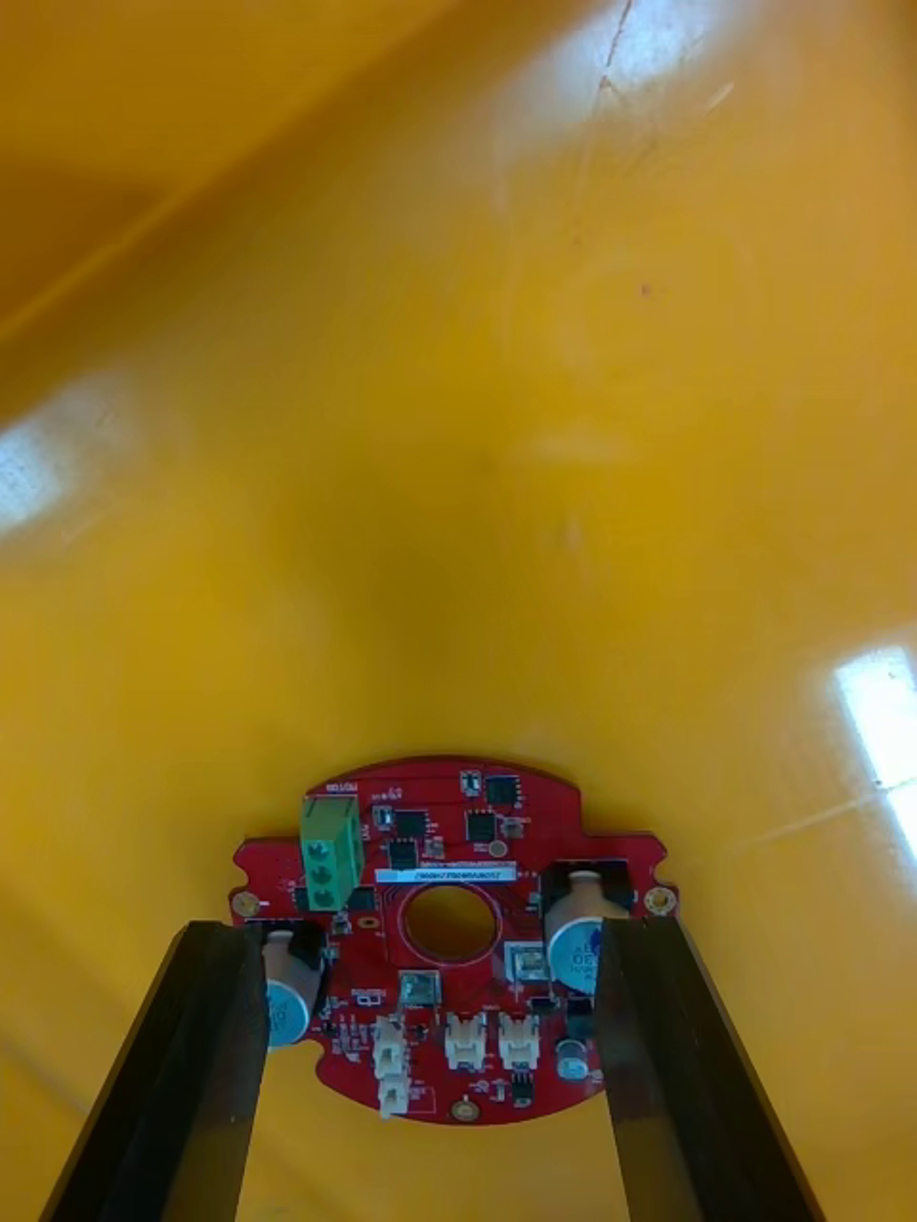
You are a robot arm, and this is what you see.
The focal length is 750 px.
length (the green connector at column 333, row 846) - 0.8 inches
